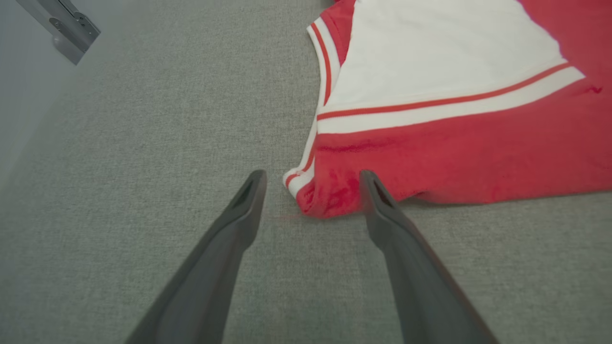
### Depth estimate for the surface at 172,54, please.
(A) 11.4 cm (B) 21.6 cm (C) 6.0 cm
B

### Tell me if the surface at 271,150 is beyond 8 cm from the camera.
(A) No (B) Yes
B

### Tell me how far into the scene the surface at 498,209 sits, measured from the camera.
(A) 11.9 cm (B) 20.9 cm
A

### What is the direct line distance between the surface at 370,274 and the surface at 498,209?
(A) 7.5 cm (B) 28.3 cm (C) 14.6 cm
A

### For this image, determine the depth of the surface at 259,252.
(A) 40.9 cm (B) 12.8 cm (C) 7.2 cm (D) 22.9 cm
B

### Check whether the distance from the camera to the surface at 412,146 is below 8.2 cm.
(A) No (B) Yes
A

